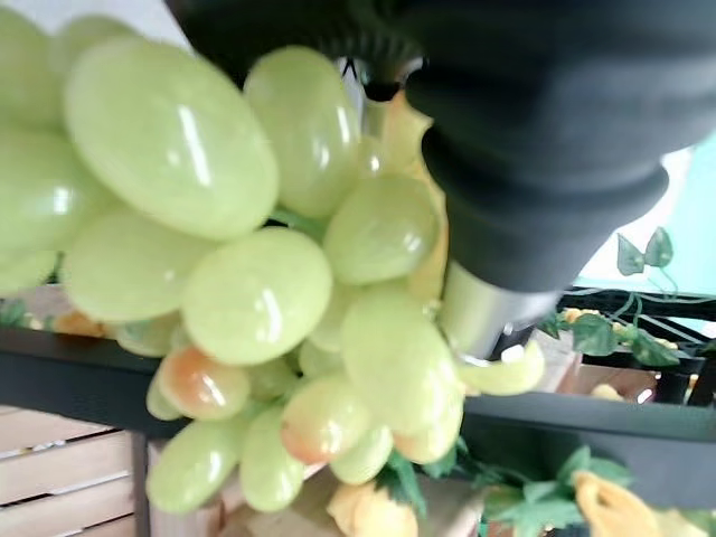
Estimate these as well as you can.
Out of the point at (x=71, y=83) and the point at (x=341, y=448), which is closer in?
the point at (x=71, y=83)
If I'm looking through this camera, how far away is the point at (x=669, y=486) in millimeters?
121 mm
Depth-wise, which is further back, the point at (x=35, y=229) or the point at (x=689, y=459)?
the point at (x=689, y=459)
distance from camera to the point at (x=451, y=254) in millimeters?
73 mm
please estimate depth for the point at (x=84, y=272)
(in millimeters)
66 mm
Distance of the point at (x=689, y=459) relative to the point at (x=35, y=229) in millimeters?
190 mm
